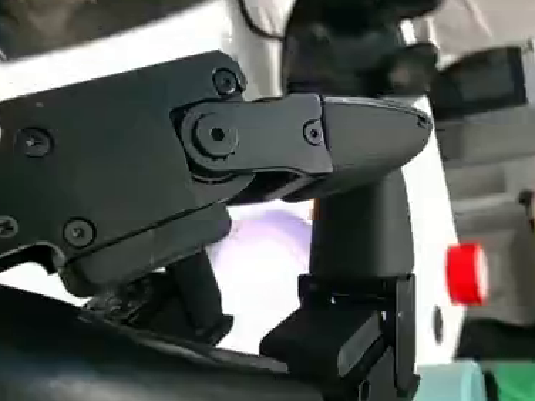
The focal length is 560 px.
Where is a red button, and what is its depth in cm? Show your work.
Pixel: (465, 273)
Edges: (463, 243), (469, 305)
Apparent span = sqrt((469 - 463)^2 + (305 - 243)^2) = 62 px
Real span ≈ 9.3 cm
Depth = focal length * real span / apparent span = 560 * 9.3 / 62 = 84.0 cm
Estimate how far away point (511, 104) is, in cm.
108.5
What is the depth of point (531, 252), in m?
1.831
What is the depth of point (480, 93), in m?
1.103
